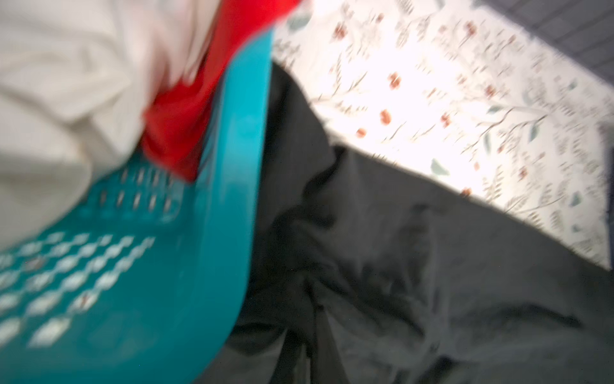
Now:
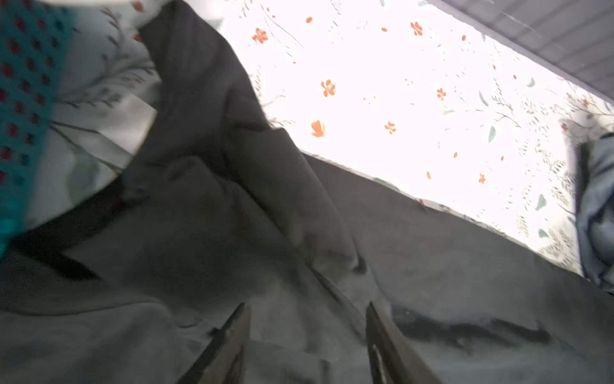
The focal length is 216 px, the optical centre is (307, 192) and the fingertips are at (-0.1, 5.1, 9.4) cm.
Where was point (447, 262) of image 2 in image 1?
[490, 251]
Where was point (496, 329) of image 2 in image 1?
[537, 315]
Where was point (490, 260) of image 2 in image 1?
[527, 251]
